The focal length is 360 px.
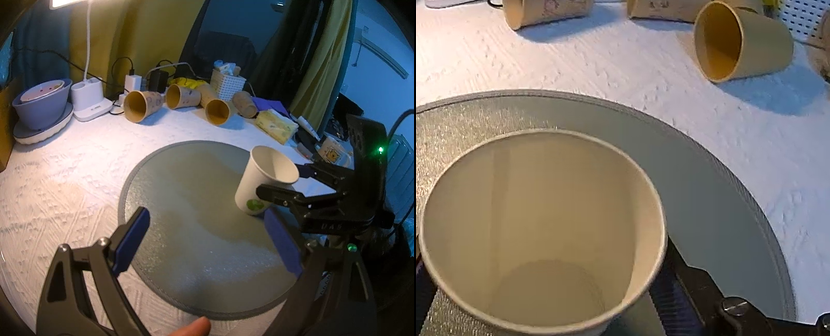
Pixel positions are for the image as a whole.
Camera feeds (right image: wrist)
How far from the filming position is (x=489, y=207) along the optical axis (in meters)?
0.13

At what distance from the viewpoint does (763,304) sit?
0.18 meters

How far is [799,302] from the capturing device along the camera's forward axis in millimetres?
182

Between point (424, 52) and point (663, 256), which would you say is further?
point (424, 52)

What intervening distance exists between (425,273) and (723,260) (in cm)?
15.5

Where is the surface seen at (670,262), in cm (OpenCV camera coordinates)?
(1.4, 2.7, 10.2)

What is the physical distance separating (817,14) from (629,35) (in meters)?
0.25

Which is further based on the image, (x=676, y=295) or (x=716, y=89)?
(x=716, y=89)

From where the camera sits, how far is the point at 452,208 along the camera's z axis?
0.360 ft

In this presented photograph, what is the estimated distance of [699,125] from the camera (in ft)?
0.89

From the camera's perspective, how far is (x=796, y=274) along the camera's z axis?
0.19 metres

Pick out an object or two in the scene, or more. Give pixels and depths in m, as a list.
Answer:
- white paper cup [544,242]: 0.151 m

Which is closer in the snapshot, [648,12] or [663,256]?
[663,256]

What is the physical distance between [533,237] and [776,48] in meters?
0.26

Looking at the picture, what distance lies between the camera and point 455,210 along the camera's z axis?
111 millimetres

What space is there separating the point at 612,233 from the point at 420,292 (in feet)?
0.23

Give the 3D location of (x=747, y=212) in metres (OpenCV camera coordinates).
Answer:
(0.079, 0.028, 0.218)

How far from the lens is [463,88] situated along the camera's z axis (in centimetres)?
26.9
